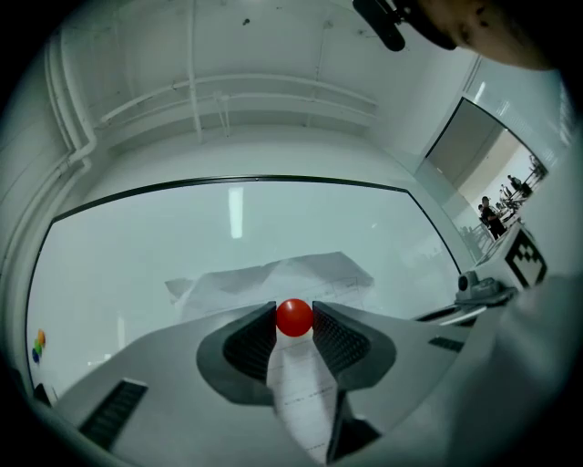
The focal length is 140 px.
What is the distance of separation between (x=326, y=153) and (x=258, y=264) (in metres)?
1.341

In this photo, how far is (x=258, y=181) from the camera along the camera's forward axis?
236mm

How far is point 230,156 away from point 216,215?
3.263 ft

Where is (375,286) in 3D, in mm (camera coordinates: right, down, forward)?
(120, 78, 173)

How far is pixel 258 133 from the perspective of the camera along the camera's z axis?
1254 millimetres

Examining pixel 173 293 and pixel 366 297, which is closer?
pixel 173 293

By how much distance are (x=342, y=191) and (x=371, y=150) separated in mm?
1938

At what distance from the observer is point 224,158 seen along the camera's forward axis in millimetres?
897

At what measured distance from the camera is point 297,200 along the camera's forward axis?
23.2 cm

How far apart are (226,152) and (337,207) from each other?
110.3 centimetres

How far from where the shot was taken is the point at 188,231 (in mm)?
156

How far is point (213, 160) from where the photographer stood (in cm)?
86.3

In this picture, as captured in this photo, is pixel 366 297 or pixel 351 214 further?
pixel 351 214

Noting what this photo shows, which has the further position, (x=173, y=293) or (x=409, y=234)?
(x=409, y=234)

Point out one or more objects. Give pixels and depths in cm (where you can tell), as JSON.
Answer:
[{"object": "paper", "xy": [272, 277]}, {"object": "red magnet", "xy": [294, 317], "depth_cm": 9.4}]

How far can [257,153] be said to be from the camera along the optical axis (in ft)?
3.228

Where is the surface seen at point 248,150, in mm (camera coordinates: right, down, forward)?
(-365, -686, 1006)

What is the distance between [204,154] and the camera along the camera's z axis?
2.972 feet
